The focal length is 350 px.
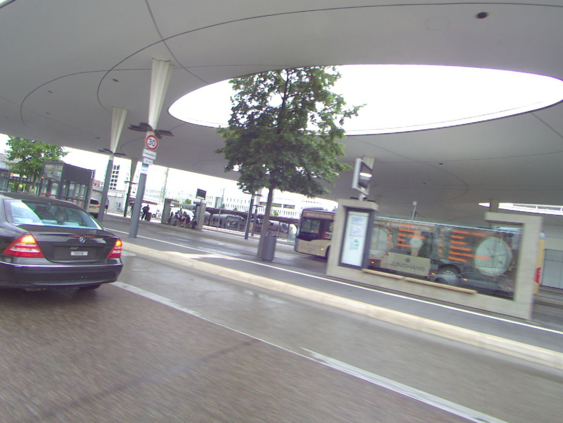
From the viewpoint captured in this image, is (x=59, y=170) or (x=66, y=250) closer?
(x=66, y=250)

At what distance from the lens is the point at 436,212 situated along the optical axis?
43.0m

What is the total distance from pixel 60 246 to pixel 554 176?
25.1 meters

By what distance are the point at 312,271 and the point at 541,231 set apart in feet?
21.9

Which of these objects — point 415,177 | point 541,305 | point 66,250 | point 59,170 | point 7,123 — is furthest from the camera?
point 7,123

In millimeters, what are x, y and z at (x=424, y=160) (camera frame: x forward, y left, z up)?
(21928, -8973, 3064)

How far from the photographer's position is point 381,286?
410 inches

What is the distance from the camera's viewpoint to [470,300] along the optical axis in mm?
9178

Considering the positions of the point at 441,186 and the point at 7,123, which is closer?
the point at 441,186

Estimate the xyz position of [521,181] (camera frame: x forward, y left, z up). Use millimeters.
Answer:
(22757, -15654, 1911)

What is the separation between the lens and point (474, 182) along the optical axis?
25182 mm

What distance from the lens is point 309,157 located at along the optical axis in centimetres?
1372

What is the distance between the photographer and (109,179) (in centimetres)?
2167

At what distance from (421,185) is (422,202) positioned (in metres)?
9.09

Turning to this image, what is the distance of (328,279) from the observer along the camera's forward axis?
10863 mm

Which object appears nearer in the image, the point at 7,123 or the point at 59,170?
the point at 59,170

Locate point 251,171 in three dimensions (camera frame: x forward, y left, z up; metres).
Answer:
(13.01, 1.12, 1.43)

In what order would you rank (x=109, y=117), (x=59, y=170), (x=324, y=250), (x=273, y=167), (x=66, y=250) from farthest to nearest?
(x=109, y=117)
(x=59, y=170)
(x=324, y=250)
(x=273, y=167)
(x=66, y=250)

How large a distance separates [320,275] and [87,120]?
23.3m

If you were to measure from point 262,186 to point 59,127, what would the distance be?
2626cm

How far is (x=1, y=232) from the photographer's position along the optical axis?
4238mm

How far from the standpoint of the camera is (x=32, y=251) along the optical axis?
4.03 m

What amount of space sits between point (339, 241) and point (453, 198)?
25.4 meters
